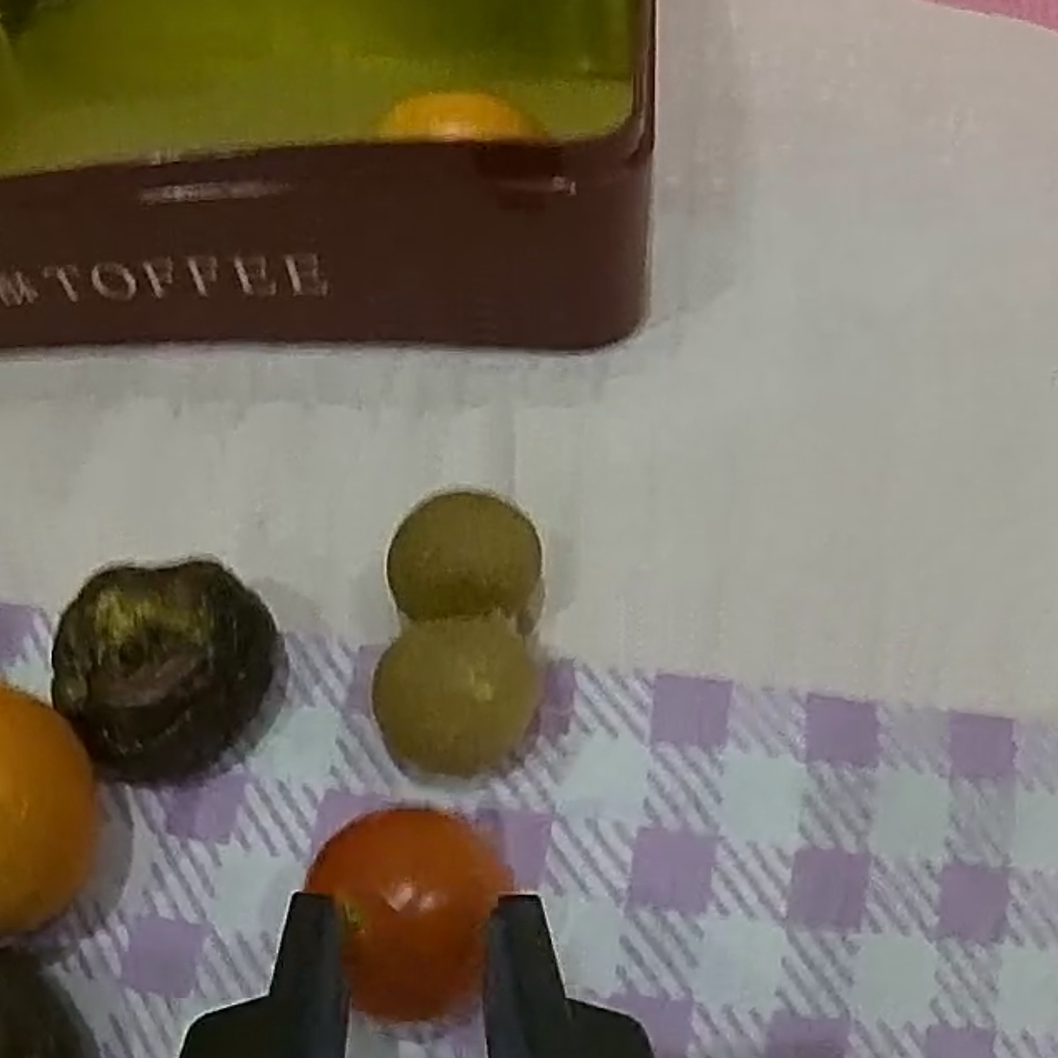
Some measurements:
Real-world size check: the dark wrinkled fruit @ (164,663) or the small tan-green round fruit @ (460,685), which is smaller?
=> the small tan-green round fruit
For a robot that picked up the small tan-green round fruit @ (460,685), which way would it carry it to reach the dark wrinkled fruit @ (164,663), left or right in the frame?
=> left
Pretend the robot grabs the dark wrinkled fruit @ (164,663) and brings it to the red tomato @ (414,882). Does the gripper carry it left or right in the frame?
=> right
